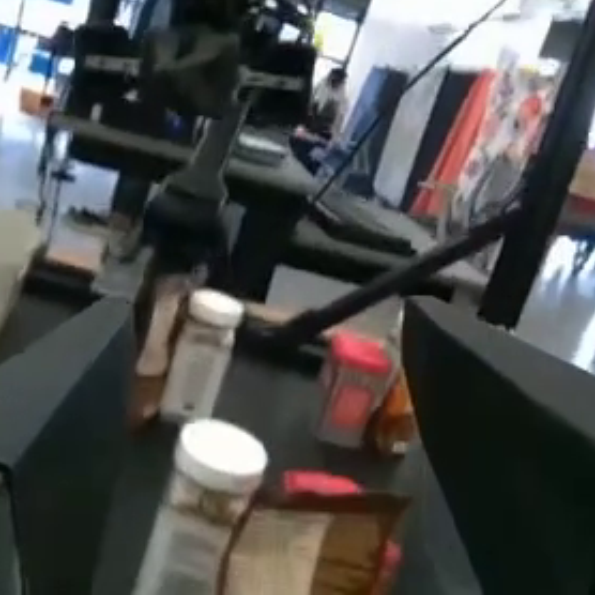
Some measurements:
Input: With x set to the seasoning jar at (206, 337)'s center column, would img[:, :x] contain the brown packet at (311, 540)'s center?
Output: no
Input: From the middle of the image, which direction, left or right, should a sideways sweep go so that it reaches the border having never met the seasoning jar at (206, 337)?
Output: right
Input: Suppose we store range-from-camera for the seasoning jar at (206, 337) and the white lid at (221, 454). Which gets the minimum of the two ranges, the seasoning jar at (206, 337) or the white lid at (221, 454)?
Output: the white lid
Input: A graduated filter darkens the photo progressively toward its bottom edge. Which of the white lid at (221, 454) or the seasoning jar at (206, 337) gets darkened more?
Output: the white lid
Input: If a robot that mixes up left and right were told to grab the one on the right in this view, which of the white lid at (221, 454) or the brown packet at (311, 540) would it grab?
Output: the white lid
